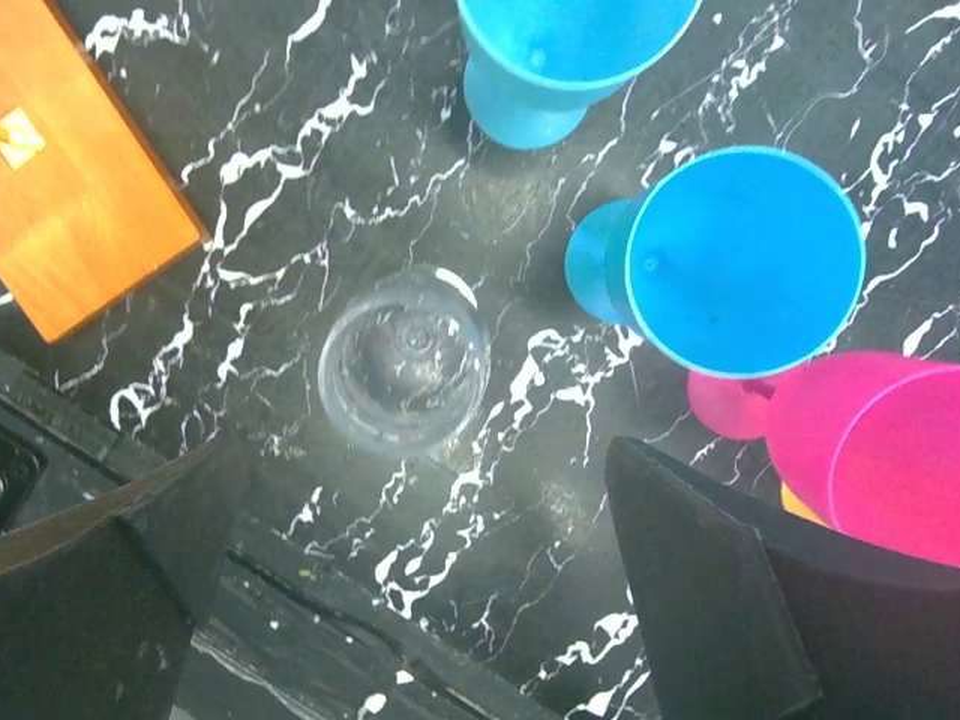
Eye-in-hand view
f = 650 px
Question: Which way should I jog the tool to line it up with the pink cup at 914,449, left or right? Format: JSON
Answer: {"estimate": "right"}

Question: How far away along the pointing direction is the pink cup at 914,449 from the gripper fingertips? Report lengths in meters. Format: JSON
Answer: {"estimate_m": 0.068}

